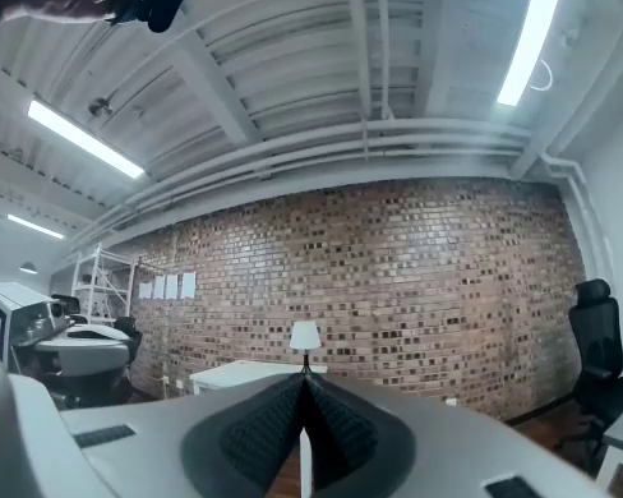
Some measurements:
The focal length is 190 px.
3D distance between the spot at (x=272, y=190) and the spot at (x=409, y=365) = 2.0 meters
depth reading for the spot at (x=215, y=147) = 1.9 meters
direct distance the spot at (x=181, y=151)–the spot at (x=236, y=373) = 2.4 meters
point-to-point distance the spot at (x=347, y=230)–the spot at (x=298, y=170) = 0.9 meters
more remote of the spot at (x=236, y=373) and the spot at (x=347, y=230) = The spot at (x=347, y=230)
